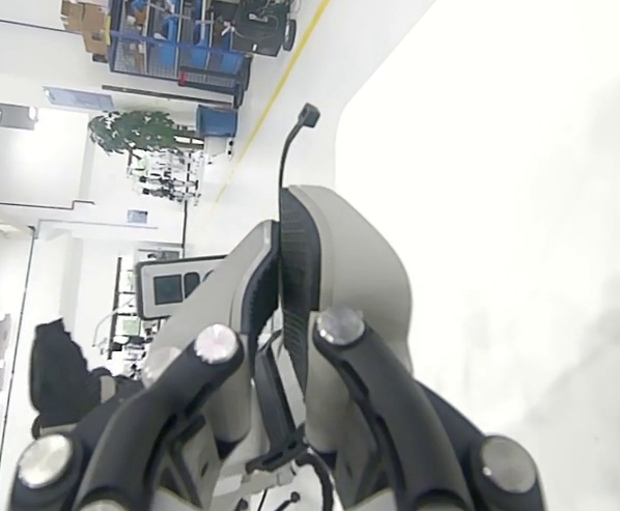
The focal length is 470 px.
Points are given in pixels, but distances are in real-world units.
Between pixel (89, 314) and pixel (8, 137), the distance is 9.4 feet.
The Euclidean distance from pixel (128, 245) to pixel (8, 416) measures 9.2 feet.
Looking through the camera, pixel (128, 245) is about 22.8 feet away.
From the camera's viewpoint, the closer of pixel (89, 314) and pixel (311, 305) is pixel (311, 305).
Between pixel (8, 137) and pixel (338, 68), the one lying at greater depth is pixel (8, 137).
